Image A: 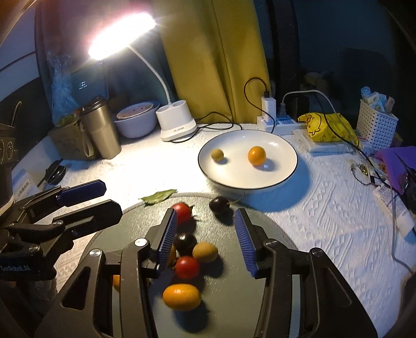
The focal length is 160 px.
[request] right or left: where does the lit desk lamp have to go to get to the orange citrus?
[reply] right
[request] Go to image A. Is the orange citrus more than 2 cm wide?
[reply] yes
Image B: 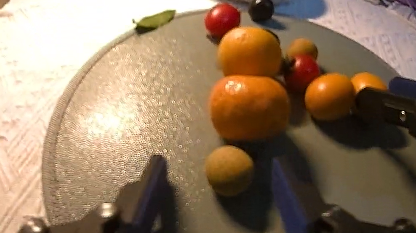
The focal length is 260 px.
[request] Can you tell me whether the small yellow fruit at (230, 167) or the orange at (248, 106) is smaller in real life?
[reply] the small yellow fruit
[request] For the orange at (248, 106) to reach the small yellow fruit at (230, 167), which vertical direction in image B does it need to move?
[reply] down
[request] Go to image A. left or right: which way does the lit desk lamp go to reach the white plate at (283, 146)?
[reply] right
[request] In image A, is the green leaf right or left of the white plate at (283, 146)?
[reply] left
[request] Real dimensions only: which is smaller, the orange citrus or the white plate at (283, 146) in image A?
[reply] the orange citrus
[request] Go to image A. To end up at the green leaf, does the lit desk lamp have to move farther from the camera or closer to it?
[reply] closer
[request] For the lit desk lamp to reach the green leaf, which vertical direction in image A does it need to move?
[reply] down
